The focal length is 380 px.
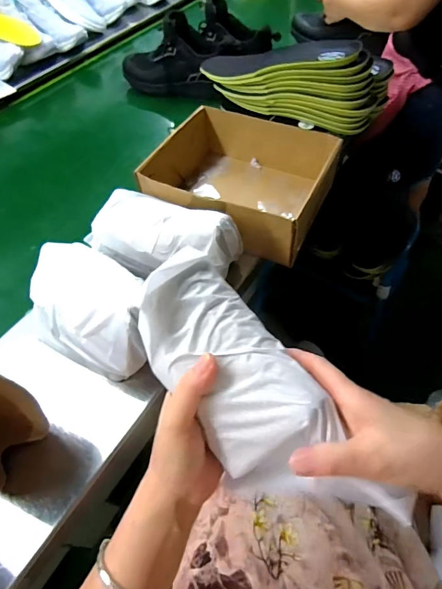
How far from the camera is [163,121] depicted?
83.8cm

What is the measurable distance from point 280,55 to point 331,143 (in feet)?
0.644

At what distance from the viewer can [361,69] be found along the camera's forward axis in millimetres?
561

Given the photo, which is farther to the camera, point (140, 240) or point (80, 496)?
point (140, 240)

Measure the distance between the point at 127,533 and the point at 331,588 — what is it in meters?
0.298

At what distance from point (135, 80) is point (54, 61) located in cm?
28.0

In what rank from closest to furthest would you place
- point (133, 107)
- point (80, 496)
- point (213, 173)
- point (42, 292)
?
point (80, 496)
point (42, 292)
point (213, 173)
point (133, 107)

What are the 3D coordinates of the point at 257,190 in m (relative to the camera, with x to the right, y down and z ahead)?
(0.067, -0.188, 0.678)

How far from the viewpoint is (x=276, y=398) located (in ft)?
0.930

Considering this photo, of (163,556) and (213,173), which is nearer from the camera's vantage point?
(163,556)

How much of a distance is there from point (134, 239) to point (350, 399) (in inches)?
13.53

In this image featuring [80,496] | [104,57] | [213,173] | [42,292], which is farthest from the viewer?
[104,57]

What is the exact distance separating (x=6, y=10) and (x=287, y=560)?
127.9 cm

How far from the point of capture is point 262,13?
4.604 feet

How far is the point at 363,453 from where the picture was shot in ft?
0.837

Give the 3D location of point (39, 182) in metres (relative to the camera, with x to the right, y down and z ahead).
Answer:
(-0.337, -0.210, 0.727)

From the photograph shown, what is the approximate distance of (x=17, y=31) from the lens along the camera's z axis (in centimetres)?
92.0

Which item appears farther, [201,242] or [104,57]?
[104,57]

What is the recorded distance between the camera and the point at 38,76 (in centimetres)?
98.6

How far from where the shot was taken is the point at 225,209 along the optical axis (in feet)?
1.755

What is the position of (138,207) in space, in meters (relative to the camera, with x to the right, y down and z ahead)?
(-0.111, -0.120, 0.525)

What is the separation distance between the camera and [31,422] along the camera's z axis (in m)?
0.454

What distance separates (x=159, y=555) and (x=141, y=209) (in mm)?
381
